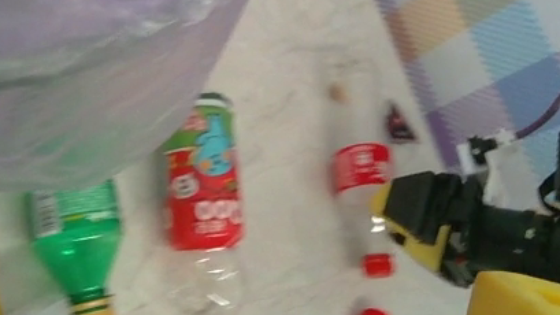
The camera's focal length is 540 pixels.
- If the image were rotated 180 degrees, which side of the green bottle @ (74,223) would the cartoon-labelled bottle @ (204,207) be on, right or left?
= left
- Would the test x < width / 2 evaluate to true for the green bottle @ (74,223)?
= yes
